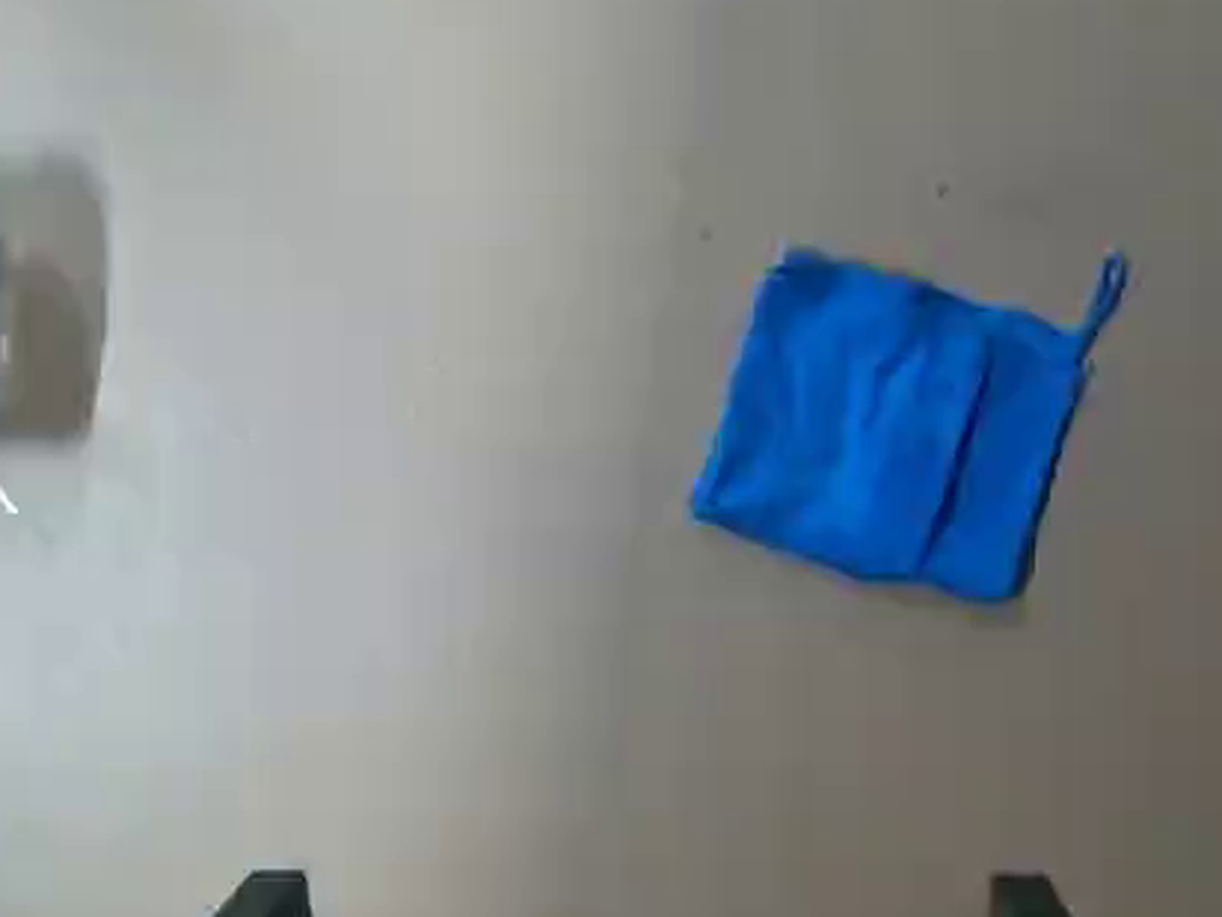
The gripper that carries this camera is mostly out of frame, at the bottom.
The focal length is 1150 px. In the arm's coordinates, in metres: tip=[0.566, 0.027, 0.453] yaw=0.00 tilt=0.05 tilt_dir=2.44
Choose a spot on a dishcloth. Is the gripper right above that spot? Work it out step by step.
Dishcloth: at (897, 419)
Spot straight below the gripper: (743, 519)
Gap right in the picture ≈ 0.078 m
Gap up in the picture ≈ 0.050 m
Picture right, in the arm's axes = (cos(yaw), sin(yaw)) = (cos(0.00), sin(0.00)) = (1.000, 0.000)
Picture up, in the arm's axes = (-sin(yaw), cos(yaw)) = (0.000, 1.000)
Move = gap right × picture right + gap up × picture up = 0.078 × (1.000, 0.000) + 0.050 × (0.000, 1.000) = (0.078, 0.050) m
Goal = tip + move = (0.566, 0.027) + (0.078, 0.050) = (0.644, 0.077) m
Length of the move = √(0.078² + 0.050²) = 0.093 m
Lined up (within 0.02 m)? 0.093 ≥ 0.02, so no
